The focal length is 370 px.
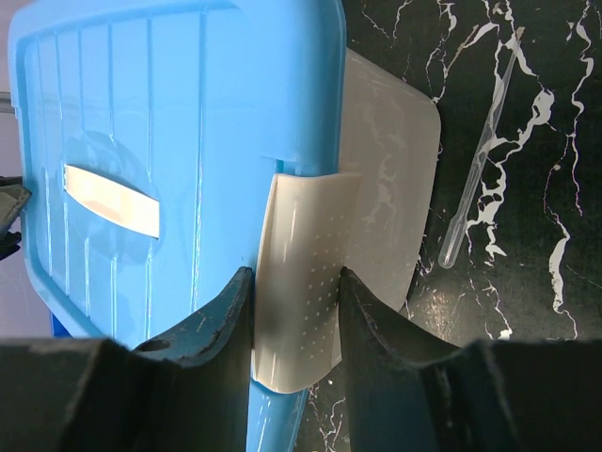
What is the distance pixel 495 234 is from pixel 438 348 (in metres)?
0.210

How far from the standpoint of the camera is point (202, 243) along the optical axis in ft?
0.536

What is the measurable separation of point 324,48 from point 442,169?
0.185m

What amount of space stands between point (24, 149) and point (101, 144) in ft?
0.483

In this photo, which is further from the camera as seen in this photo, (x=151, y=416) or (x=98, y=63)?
(x=98, y=63)

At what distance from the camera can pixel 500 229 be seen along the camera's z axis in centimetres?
24.9

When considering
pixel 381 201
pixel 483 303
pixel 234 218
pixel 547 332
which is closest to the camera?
pixel 234 218

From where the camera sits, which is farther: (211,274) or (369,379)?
(211,274)

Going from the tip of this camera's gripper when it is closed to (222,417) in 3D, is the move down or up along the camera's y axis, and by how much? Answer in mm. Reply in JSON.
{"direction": "down", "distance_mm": 20}

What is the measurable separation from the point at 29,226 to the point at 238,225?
283 millimetres

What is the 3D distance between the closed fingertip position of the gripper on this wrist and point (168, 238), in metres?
0.075

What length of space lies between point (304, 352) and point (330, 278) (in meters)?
0.028

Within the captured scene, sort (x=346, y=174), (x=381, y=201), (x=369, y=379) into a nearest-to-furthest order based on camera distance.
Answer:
(x=369, y=379), (x=346, y=174), (x=381, y=201)

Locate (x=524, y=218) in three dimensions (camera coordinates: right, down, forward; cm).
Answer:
(14.4, -0.7, 23.9)

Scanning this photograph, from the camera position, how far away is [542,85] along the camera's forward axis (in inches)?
8.80

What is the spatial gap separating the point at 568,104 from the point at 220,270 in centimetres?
22.2

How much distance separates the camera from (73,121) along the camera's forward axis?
23.9 centimetres

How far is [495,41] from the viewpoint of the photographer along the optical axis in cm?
23.6

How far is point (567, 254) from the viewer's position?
0.227 m

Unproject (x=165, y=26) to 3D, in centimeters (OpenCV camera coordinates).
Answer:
(-6.1, -8.8, 15.8)

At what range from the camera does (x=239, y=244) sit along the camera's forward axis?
5.76 inches

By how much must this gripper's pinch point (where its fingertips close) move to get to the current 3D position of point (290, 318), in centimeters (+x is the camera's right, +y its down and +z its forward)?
(-0.3, 1.1, -2.2)

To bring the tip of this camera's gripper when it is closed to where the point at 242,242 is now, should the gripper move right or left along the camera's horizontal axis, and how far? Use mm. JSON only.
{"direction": "left", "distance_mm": 23}

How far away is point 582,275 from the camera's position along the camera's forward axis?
223 mm

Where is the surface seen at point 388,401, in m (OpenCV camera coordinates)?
(0.015, 0.030, 0.064)

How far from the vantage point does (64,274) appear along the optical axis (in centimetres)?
28.8

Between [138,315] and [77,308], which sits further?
[77,308]
